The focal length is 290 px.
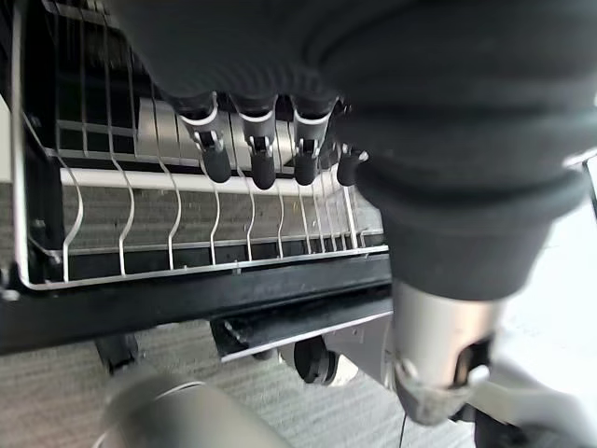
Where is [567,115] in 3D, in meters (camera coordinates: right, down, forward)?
(0.043, -0.021, 0.047)

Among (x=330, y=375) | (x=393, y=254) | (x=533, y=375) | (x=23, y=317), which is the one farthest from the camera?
(x=330, y=375)

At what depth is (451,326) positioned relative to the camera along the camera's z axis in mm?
79

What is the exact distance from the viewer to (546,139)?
0.05 metres

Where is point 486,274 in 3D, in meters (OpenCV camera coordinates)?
(0.042, 0.008, 0.066)

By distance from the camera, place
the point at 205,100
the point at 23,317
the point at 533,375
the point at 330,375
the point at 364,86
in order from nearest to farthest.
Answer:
the point at 364,86
the point at 205,100
the point at 23,317
the point at 533,375
the point at 330,375

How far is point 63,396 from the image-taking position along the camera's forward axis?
551mm

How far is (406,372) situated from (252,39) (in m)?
0.11

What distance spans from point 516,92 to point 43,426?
797 mm

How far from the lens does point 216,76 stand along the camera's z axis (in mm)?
77

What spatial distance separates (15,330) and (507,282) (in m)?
0.22

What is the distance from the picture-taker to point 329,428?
2.738 feet

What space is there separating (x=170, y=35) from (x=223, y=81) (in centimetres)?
1.7

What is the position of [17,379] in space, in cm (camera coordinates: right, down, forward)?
(-52.7, 25.3, 52.1)

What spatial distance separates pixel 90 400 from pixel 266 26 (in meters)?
0.75

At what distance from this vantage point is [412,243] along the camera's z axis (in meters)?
0.07

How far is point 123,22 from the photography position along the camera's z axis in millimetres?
63

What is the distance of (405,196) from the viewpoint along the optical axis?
0.06 metres

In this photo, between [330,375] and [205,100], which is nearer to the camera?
[205,100]

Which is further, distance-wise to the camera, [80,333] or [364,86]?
[80,333]

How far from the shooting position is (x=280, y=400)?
77.3 cm

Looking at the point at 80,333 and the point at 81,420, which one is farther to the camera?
the point at 81,420

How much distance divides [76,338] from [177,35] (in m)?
0.17
